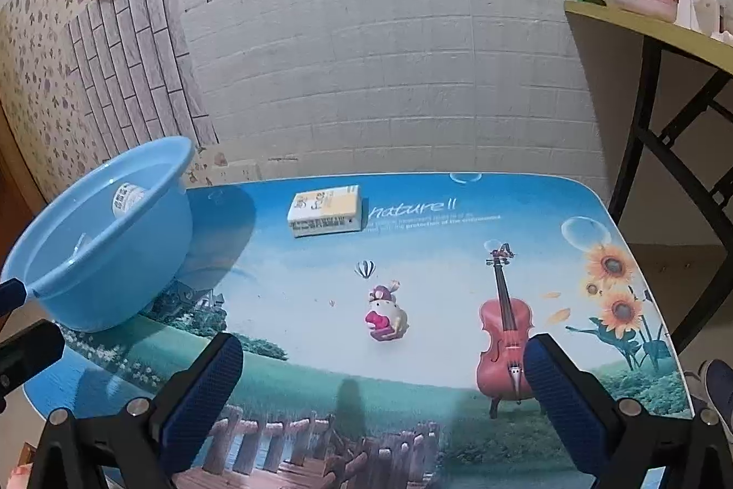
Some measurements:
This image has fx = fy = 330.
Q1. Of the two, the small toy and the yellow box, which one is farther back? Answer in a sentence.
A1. The yellow box, it's more distant.

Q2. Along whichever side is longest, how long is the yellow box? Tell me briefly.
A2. Estimated 68 millimetres.

